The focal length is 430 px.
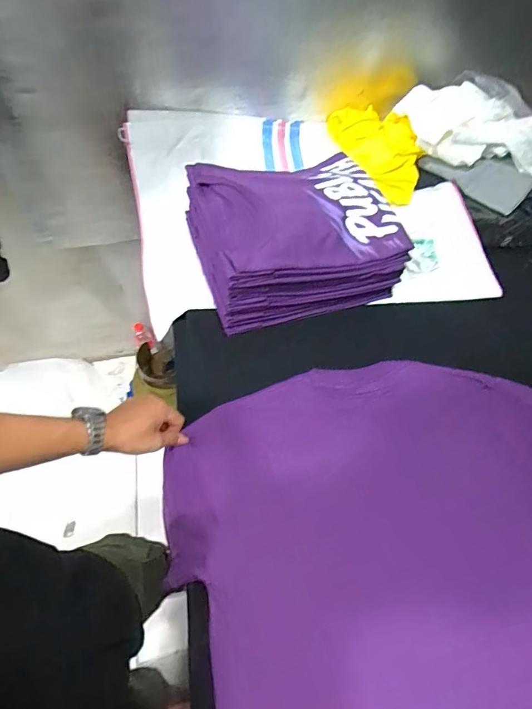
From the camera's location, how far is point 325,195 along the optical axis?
0.736 meters

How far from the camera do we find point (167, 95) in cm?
92.0

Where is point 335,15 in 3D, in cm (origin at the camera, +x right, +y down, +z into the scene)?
(13.8, -67.2, 85.1)

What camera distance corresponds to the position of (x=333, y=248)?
2.267 feet

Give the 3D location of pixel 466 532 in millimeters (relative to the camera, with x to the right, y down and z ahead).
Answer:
(273, 243, 585)

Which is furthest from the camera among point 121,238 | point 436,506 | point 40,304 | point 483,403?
point 40,304

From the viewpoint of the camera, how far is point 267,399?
67.6 cm

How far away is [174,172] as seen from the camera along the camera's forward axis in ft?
3.302

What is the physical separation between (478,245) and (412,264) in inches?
6.48

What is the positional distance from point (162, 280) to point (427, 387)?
2.869 ft

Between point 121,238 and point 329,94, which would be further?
point 121,238

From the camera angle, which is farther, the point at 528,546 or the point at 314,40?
the point at 314,40

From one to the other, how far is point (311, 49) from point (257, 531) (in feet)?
3.078

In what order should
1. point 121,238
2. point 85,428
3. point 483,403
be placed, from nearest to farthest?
point 85,428 → point 483,403 → point 121,238

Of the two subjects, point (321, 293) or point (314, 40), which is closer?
point (321, 293)

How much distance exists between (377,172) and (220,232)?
1.466ft

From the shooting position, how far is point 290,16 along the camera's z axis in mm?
816

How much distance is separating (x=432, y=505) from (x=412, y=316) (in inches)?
13.63

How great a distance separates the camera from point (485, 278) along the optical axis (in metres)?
0.835

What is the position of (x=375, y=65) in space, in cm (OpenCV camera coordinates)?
(24.6, -64.7, 96.1)

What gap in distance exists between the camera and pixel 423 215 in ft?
2.993

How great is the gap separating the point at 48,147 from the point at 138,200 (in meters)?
0.220

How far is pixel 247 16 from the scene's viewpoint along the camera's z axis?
812mm
